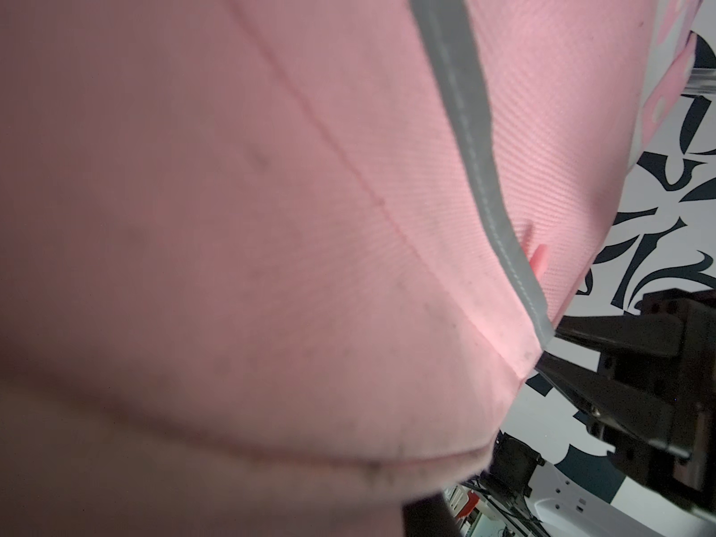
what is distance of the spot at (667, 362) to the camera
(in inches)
5.3

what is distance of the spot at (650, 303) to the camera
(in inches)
6.3

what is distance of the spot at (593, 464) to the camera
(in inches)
25.7

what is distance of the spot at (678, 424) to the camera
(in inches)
4.9

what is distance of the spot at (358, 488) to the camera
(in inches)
2.7

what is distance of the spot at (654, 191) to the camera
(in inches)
23.9

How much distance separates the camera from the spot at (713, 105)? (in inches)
21.8

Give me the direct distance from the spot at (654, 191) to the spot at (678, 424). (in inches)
29.1

